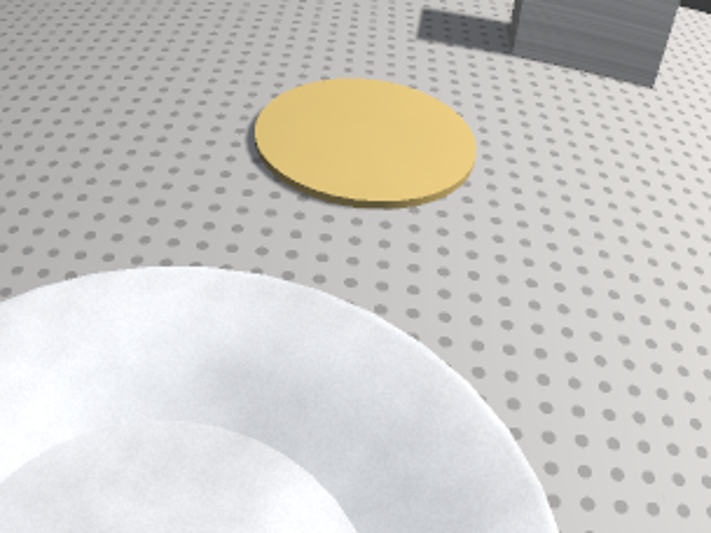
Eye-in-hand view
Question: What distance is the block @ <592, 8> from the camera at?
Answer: 35.0 centimeters.

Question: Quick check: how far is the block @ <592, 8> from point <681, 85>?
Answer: 7.9 centimeters.

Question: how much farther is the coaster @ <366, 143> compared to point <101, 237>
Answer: 4.7 centimeters.

